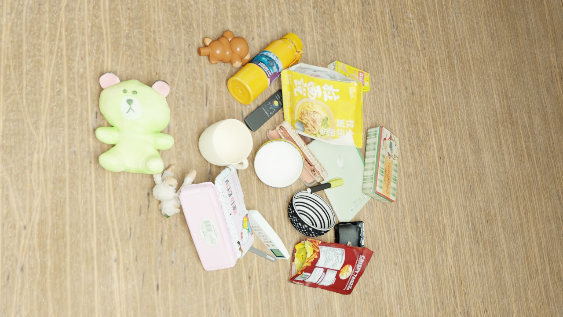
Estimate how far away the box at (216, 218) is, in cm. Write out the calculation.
Opposite edges: (206, 182), (232, 267)
True size across the line of sight ≈ 18.4 cm
Apparent size = √((232 - 206)² + (267 - 182)²) = 89 px
Focal length ≈ 400 px
Distance from the camera = focal length × true size / apparent size = 400 × 18.4 / 89 = 82.7 cm
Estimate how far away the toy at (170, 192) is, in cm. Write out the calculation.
Opposite edges: (170, 165), (170, 216)
True size across the line of sight ≈ 10.4 cm
Apparent size = 216 - 165 = 51 px
Distance from the camera = focal length × true size / apparent size = 400 × 10.4 / 51 = 81.6 cm
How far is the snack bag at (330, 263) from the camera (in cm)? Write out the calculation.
Opposite edges: (291, 260), (364, 271)
True size across the line of sight ≈ 18.2 cm
Apparent size = √((364 - 291)² + (271 - 260)²) = 74 px
Distance from the camera = focal length × true size / apparent size = 400 × 18.2 / 74 = 98.4 cm
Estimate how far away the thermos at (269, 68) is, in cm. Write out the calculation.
Opposite edges: (233, 97), (300, 39)
True size across the line of sight ≈ 22.1 cm
Apparent size = √((300 - 233)² + (97 - 39)²) = 89 px
Distance from the camera = focal length × true size / apparent size = 400 × 22.1 / 89 = 99.3 cm
